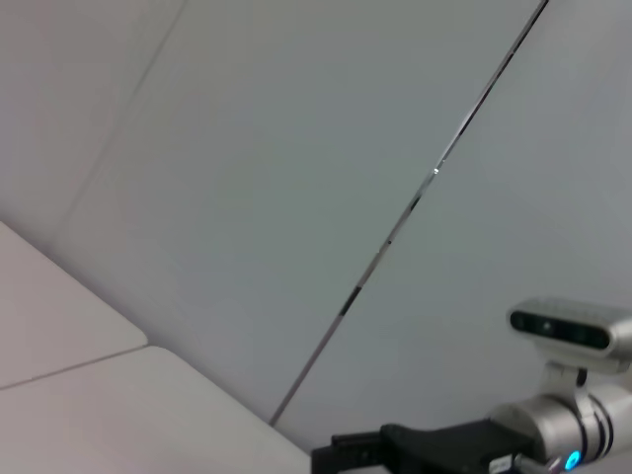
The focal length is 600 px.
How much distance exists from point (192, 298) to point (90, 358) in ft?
0.480

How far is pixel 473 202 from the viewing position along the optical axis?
648 mm

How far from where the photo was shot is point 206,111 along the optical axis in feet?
2.345

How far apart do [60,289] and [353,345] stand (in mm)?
356

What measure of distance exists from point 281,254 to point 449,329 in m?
0.208

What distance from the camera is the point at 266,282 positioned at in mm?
713

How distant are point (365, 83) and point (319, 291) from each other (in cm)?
24.1

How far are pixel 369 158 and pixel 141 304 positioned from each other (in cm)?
33.6

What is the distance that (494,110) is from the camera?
2.084 feet

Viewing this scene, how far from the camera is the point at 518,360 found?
651 mm

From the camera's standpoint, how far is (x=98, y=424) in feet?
1.766

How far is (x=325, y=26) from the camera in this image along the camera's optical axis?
0.674 metres

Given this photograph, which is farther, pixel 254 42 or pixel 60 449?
pixel 254 42

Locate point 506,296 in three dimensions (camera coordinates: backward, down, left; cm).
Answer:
(-64.8, 6.1, -21.0)

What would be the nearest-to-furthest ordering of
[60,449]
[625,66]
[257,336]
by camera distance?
[60,449] → [625,66] → [257,336]

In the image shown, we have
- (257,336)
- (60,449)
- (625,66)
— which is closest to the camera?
(60,449)

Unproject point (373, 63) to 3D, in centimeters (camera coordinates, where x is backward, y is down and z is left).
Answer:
(-66.3, -19.4, -7.0)

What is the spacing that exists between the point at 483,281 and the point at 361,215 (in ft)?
0.492

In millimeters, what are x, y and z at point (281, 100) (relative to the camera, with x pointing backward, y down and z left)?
(-692, -161, 32)

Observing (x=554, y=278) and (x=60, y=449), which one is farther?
(x=554, y=278)

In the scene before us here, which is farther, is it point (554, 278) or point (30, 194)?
point (30, 194)

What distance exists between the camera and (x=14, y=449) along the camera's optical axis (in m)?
0.452

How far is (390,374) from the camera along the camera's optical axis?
68.4cm
